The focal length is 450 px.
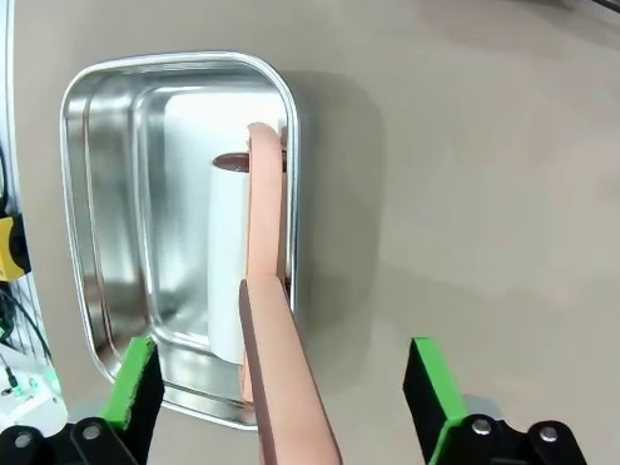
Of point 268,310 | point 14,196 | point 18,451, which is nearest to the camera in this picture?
point 18,451

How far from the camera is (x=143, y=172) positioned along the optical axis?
0.258 m

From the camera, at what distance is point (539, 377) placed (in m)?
0.227

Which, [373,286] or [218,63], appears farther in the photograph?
[373,286]

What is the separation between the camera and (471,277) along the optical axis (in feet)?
0.735

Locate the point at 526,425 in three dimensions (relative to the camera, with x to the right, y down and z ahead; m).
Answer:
(0.132, 0.116, 0.236)

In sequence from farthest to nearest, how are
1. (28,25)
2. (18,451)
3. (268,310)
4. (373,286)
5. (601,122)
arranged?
(28,25) → (373,286) → (601,122) → (268,310) → (18,451)

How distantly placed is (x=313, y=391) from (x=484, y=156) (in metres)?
0.143

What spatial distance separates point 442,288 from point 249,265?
0.106 metres

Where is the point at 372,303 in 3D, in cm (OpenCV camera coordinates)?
(3.4, 3.9, 24.4)

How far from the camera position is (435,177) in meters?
0.216

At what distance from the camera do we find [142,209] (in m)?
0.264

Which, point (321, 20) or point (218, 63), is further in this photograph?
point (321, 20)

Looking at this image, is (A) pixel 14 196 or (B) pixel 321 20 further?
(A) pixel 14 196

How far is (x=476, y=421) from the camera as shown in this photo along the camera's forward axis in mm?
100

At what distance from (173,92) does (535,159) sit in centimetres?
19.4

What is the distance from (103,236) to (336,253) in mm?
132

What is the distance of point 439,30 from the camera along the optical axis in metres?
0.195

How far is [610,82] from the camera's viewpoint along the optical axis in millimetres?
176

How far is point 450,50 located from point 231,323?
16.9cm

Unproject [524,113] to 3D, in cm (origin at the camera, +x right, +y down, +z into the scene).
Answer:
(10.2, -5.6, 19.4)

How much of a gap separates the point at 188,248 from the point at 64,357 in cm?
18.3

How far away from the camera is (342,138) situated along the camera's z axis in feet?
0.734
